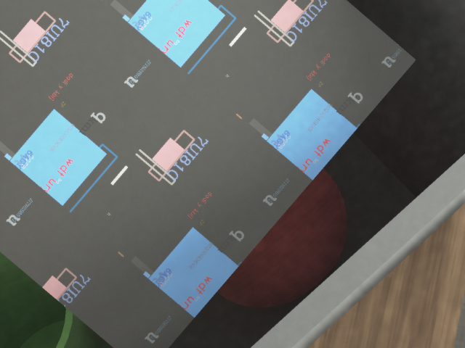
Question: Estimate how far from the lens pixel 209,138 is. No need to be exact.
Answer: 14 inches.

Question: Find the distance between pixel 256,96 and the camera. No need to be exact.
Answer: 14 inches.

Question: Compare the depth of pixel 147,193 and pixel 349,247; which is closer to the camera?
Answer: Pixel 147,193.

Question: What's the distance from my viewpoint to pixel 463,87? No need to be exact.
Answer: 16 inches.

Question: Determine the distance from pixel 147,193 to pixel 209,138. No need to be exact.
Answer: 1 inch.

Question: Estimate how far from the lens pixel 205,80 is. No need to be exact.
Answer: 14 inches.

Question: What's the range from the camera to pixel 40,308? No need to be exact.
Answer: 18 inches.

